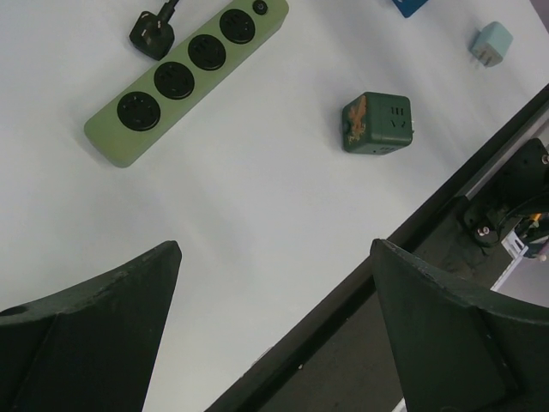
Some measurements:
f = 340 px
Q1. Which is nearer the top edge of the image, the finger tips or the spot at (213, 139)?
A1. The spot at (213, 139).

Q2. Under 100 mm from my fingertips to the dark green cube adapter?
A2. No.

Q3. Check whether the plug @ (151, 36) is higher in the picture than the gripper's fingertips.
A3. Yes.

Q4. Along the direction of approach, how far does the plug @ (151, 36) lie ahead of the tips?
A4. 250 mm.

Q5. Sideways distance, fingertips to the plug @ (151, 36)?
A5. Left: 119 mm.

